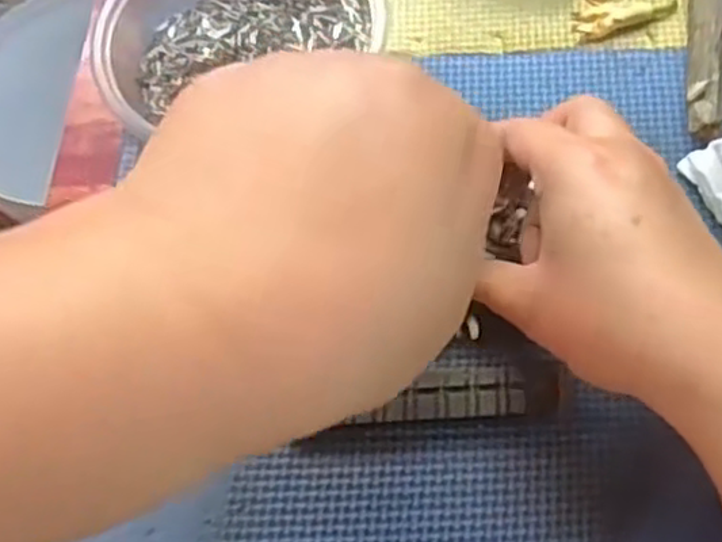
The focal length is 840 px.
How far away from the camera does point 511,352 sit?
1.066ft

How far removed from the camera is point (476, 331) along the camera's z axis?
1.084 feet

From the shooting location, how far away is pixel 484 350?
0.33 meters

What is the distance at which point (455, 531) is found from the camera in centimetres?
30.5

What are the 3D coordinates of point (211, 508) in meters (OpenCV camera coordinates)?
(-0.051, 0.088, 0.329)

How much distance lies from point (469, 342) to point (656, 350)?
106 mm

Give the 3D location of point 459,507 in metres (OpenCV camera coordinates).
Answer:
(0.037, 0.087, 0.308)

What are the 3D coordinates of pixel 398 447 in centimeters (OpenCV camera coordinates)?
(1.6, 6.7, 32.1)

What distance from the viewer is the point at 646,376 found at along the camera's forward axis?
237 millimetres

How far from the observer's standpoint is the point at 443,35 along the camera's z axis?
395 millimetres

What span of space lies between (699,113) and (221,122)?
0.22 meters

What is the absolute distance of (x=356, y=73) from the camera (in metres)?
0.20

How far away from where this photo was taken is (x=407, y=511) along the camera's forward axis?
312 millimetres

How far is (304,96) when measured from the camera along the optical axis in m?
0.19
